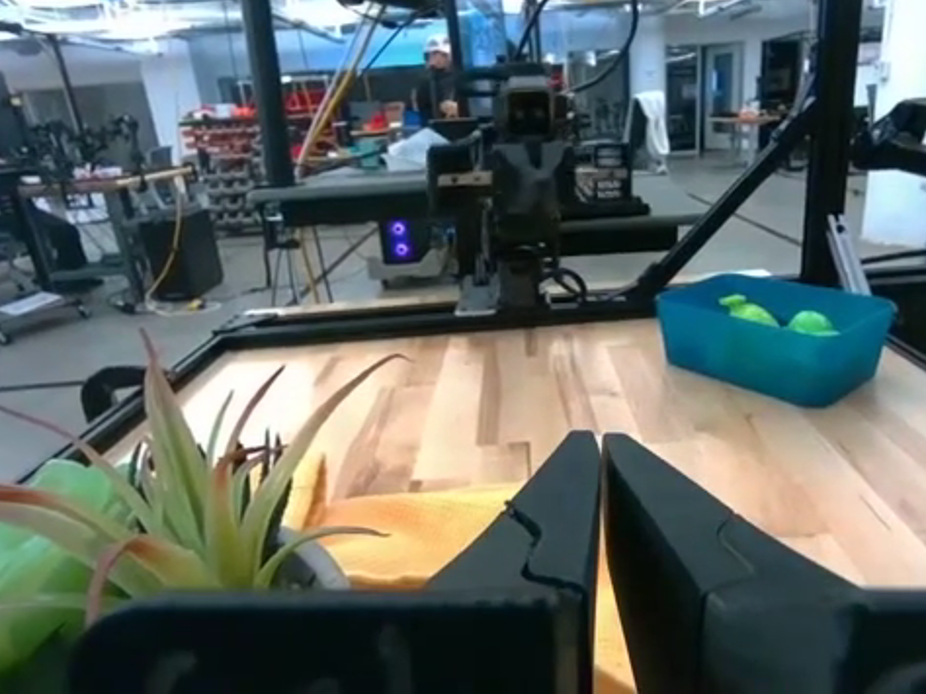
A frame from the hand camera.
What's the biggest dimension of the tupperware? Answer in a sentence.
Along its longest axis, the tupperware measures 208 mm.
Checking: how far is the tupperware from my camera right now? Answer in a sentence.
The range from the camera to the tupperware is 556 mm.
